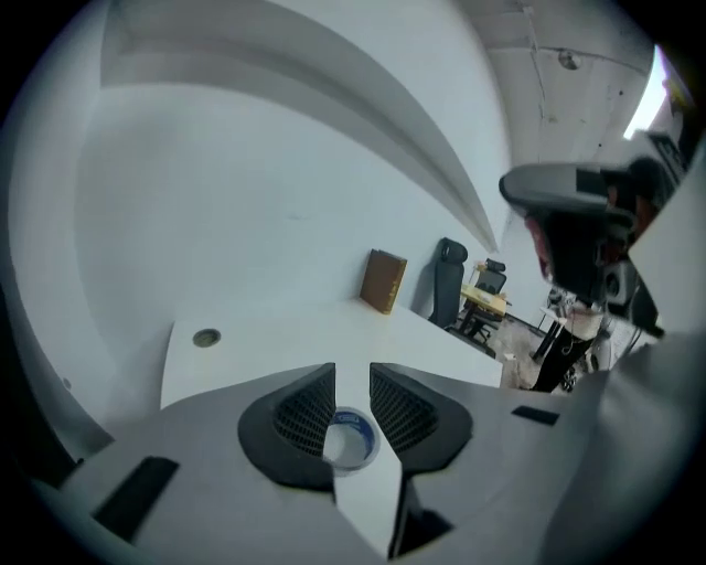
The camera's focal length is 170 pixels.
> What is the Euclidean distance between the spot at (302,184) and the spot at (279,138)? (in centimeters) No need to be exact. Don't use digits.
Thirteen centimetres
> The spot at (302,184) closer than the spot at (461,301)?
Yep
> Find the distance between the spot at (409,322) and the camera. (in centimeters) No need to be exact. Don't use digits.
Sixty centimetres
> Give me the range from the camera to the spot at (363,432). (in centimeters) No need to be exact. Don't use digits.
Twenty centimetres
> Estimate the distance that separates the spot at (409,322) and the spot at (363,432). (in centimeters) No need to be exact. Don't use digits.
Forty-five centimetres
> Give me the range from the camera to the spot at (279,138). (in centimeters) No need to be exact. Don't use digits.
Thirty-one centimetres
